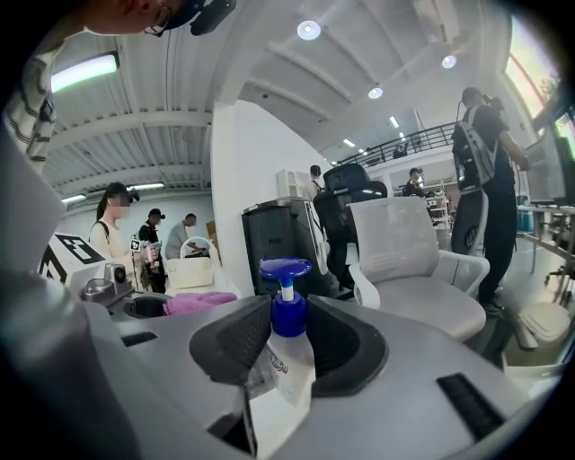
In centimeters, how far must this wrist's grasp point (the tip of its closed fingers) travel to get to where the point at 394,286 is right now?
73.3

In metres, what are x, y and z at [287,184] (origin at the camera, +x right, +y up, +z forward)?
(0.000, 0.854, 2.470)

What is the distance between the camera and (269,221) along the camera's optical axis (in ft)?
3.681

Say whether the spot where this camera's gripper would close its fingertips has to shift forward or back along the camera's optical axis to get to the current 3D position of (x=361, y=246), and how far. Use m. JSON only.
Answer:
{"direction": "forward", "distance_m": 0.507}

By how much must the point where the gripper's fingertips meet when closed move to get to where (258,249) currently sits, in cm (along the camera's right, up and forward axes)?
(-26.6, -12.2, 112.7)

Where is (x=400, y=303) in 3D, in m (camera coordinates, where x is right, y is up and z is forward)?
(0.453, -0.294, 0.419)

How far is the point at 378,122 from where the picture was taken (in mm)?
4292

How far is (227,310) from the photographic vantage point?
0.070 meters

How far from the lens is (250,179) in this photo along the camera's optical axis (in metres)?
2.181

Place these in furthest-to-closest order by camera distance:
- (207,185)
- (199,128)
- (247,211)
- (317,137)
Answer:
(317,137), (207,185), (199,128), (247,211)

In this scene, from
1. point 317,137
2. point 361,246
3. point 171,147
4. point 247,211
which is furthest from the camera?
point 317,137

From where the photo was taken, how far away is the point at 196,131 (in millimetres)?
1751

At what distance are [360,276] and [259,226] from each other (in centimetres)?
92.9

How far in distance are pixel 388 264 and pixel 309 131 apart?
722.2 centimetres

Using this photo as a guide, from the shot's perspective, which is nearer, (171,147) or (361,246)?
(361,246)

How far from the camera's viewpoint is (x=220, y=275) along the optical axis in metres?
0.932

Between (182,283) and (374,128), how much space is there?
7.547m

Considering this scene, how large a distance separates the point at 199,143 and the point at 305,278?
2906 mm

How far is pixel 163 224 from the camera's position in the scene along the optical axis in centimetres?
312.5

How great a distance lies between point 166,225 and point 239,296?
4136mm

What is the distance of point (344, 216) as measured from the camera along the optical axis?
2.879 feet

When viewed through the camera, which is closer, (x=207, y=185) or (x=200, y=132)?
(x=200, y=132)

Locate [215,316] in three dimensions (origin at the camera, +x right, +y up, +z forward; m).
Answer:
(-0.039, -0.047, 0.062)

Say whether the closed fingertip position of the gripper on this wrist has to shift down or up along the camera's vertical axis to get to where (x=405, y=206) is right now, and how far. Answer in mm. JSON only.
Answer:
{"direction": "up", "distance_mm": 186}

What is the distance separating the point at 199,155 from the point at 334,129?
5946mm

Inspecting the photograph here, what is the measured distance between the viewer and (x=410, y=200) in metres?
0.605
